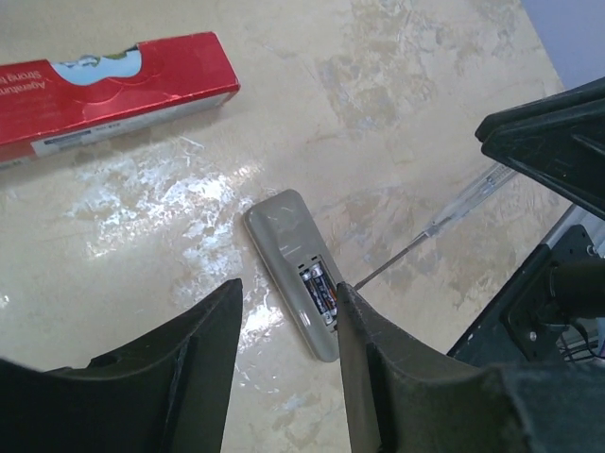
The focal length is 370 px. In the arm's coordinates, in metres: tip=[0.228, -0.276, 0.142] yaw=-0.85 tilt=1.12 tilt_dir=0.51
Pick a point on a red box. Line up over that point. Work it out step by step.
Red box: at (60, 106)
Going straight down, the gripper lands at: (220, 301)
Offset right in the image ≈ -0.103 m
Offset up in the image ≈ 0.099 m
Image right, in the arm's axes = (cos(yaw), sin(yaw)) = (cos(-0.85), sin(-0.85)) = (0.660, -0.751)
Image up, in the arm's axes = (-sin(yaw), cos(yaw)) = (0.751, 0.660)
Move = offset right * image right + offset up * image up = -0.103 * (0.660, -0.751) + 0.099 * (0.751, 0.660) = (0.006, 0.143) m
Goal = tip + move = (0.228, -0.276) + (0.006, 0.143) = (0.234, -0.133) m
Distance to move = sqrt(0.006^2 + 0.143^2) = 0.143 m
Lined up before the move (within 0.02 m)? 0.143 >= 0.02, so no
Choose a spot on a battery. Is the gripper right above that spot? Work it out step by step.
Battery: at (305, 276)
Going straight down, the gripper lands at: (220, 301)
Offset right in the image ≈ 0.058 m
Offset up in the image ≈ 0.019 m
Image right, in the arm's axes = (cos(yaw), sin(yaw)) = (cos(-0.85), sin(-0.85)) = (0.660, -0.751)
Image up, in the arm's axes = (-sin(yaw), cos(yaw)) = (0.751, 0.660)
Move = offset right * image right + offset up * image up = 0.058 * (0.660, -0.751) + 0.019 * (0.751, 0.660) = (0.053, -0.031) m
Goal = tip + move = (0.228, -0.276) + (0.053, -0.031) = (0.281, -0.307) m
Distance to move = sqrt(0.053^2 + (-0.031)^2) = 0.061 m
Lined up (within 0.02 m)? 0.061 >= 0.02, so no
